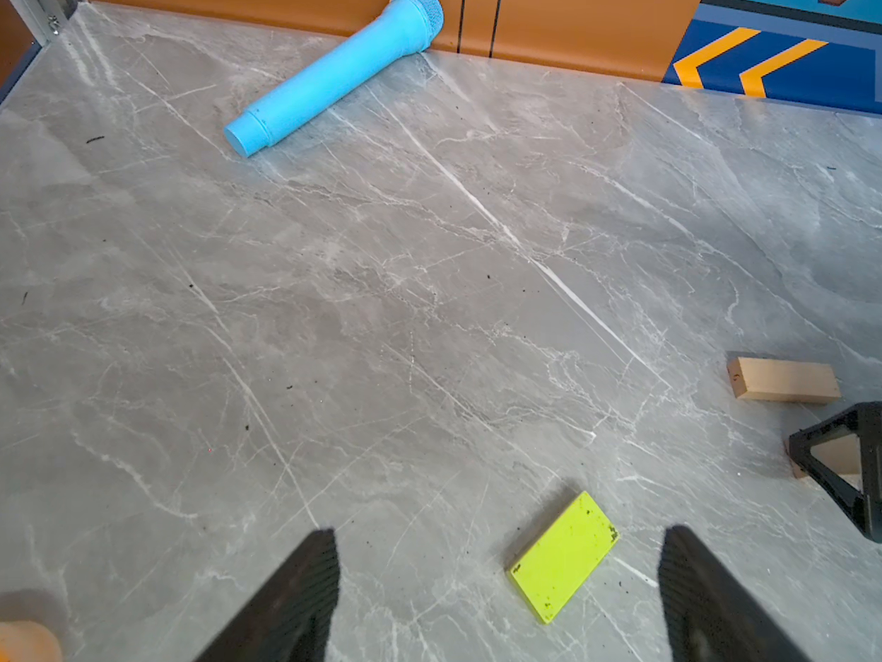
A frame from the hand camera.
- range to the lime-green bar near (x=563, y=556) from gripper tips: 189 mm
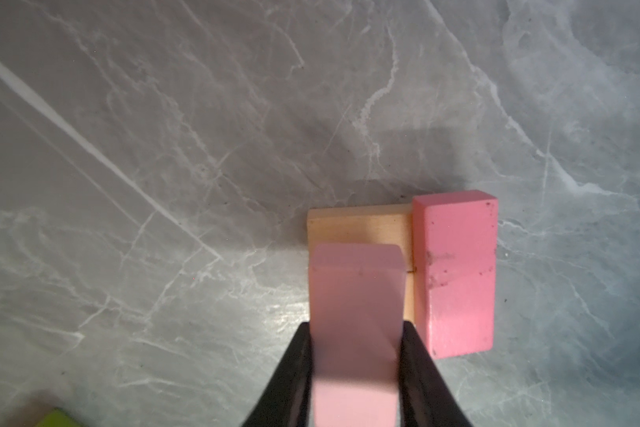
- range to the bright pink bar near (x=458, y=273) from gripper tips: 45 mm
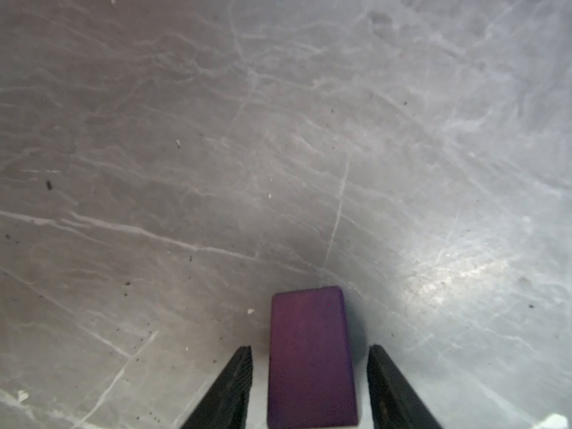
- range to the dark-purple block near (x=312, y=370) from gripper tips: 12 mm
